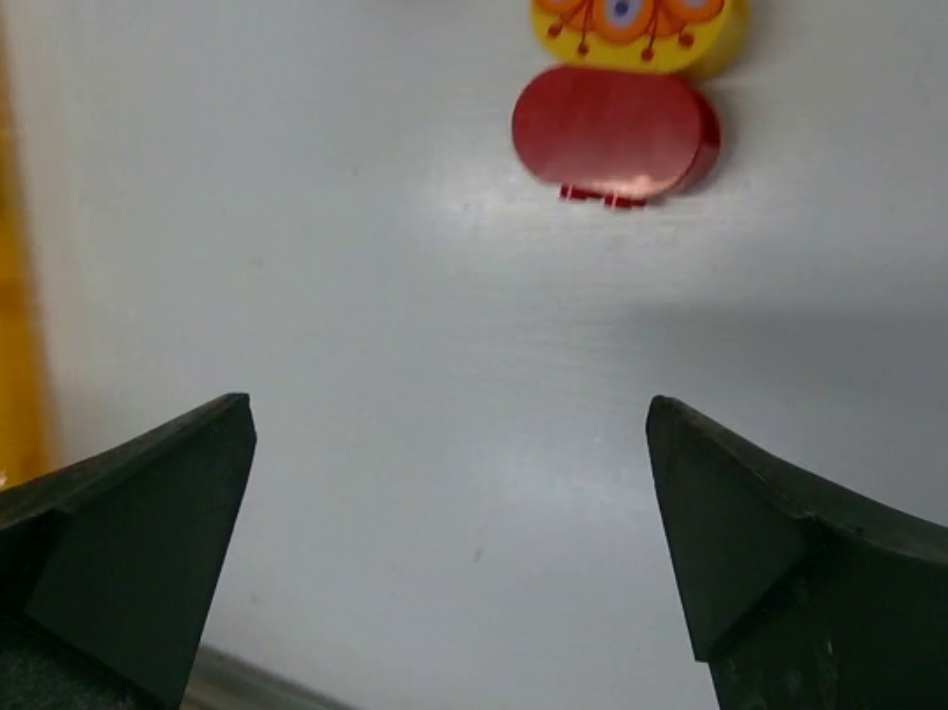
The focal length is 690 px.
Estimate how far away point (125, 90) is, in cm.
36.7
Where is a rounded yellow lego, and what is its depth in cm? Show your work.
Pixel: (632, 4)
Opposite edges: (531, 2), (748, 9)
Size in the image = sqrt((748 - 531)^2 + (9 - 2)^2) = 217 px
Physical size ≈ 6.6 cm
Depth = focal length * physical size / size in the image = 690 * 6.6 / 217 = 21.0 cm
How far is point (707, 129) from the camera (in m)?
0.209
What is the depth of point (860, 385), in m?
0.222
